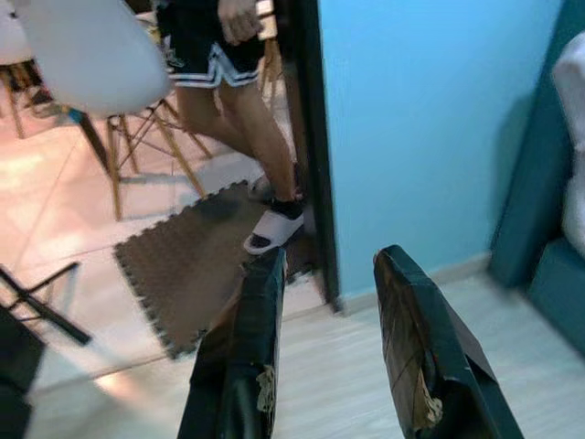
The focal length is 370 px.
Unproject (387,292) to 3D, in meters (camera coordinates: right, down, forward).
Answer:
(0.022, 0.018, 0.087)

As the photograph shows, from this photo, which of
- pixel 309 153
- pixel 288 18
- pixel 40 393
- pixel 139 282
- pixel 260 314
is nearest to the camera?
pixel 260 314

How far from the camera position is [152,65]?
1.07m

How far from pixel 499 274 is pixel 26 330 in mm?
1187

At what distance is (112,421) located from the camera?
81.2 cm

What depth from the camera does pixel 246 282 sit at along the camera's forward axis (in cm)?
7.9

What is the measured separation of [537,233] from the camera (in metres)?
0.79

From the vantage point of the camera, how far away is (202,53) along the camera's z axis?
834mm

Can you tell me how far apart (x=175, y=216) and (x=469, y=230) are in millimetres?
934

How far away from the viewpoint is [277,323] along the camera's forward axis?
2.85 inches

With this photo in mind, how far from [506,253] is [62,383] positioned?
1.11 metres

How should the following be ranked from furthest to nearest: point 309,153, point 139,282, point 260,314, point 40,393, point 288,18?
point 139,282 → point 40,393 → point 309,153 → point 288,18 → point 260,314

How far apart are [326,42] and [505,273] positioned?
71.9cm

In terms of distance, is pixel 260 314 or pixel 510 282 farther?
pixel 510 282

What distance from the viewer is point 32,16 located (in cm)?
91.8

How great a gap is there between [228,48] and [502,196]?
0.70 metres

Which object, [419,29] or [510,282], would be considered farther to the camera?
[510,282]

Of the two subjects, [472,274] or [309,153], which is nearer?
[309,153]

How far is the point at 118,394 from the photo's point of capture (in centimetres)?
85.2

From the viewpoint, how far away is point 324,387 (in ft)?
2.66

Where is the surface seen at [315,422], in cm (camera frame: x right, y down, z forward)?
(4.7, 42.8, 76.0)

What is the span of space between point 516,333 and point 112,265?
44.67 inches

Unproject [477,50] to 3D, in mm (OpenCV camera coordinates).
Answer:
(304, -269, 611)
